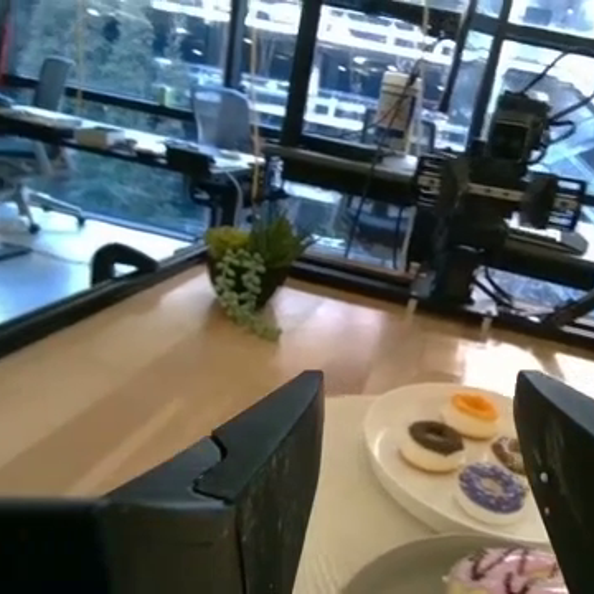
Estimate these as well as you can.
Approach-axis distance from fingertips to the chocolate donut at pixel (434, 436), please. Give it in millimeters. It's 259mm.
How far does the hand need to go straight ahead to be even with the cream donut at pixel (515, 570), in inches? Approx. 4.9in.
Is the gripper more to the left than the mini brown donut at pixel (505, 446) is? yes
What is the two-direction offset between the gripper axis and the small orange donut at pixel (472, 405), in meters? Go 0.073m right and 0.188m down.
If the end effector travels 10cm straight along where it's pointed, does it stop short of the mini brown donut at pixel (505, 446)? yes
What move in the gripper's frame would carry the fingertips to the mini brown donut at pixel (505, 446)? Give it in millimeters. Move the gripper 93mm right, 199mm down and 268mm forward.
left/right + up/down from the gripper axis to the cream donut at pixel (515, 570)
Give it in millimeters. In the tool frame, pointing the fingers straight at the cream donut at pixel (515, 570) calls for a shift of 65mm right and 178mm down.
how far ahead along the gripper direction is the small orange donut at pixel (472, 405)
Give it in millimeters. Roughly 313mm.
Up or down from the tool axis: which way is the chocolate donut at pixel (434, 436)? In the tool frame, the vertical direction toward the chocolate donut at pixel (434, 436) is down.
